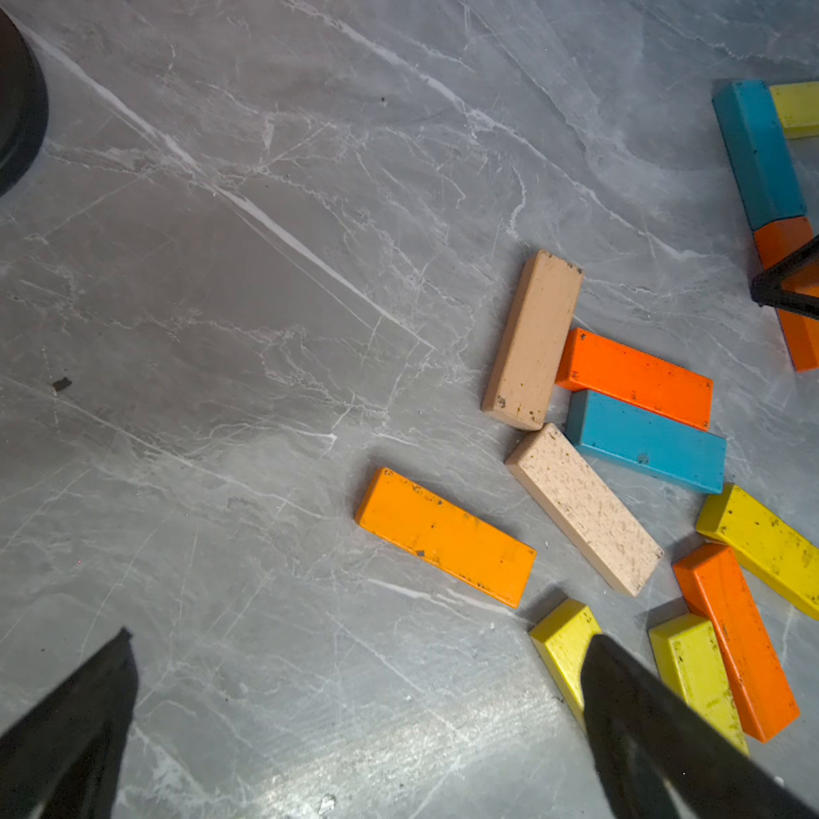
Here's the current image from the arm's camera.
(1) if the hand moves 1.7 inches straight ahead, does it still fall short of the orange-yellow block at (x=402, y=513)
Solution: yes
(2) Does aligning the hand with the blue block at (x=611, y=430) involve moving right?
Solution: yes
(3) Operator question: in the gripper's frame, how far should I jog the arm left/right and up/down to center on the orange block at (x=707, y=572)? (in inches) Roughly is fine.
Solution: To center the orange block at (x=707, y=572) on the tool axis, the gripper moves 7 inches right and 4 inches down.
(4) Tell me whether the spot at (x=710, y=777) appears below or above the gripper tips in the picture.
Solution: The spot at (x=710, y=777) appears below the gripper tips in the picture.
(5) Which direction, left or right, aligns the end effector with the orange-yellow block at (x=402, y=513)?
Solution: Looks like right.
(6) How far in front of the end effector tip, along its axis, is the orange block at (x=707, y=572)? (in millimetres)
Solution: 114 millimetres or so.
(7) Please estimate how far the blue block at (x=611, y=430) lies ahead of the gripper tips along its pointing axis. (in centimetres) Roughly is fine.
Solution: Looks like 15 centimetres.
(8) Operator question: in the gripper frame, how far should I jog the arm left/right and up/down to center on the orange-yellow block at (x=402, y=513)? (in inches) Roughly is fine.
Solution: Move the gripper 1 inch right and 2 inches down.
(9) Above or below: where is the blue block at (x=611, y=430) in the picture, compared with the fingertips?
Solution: The blue block at (x=611, y=430) appears above the fingertips in the picture.
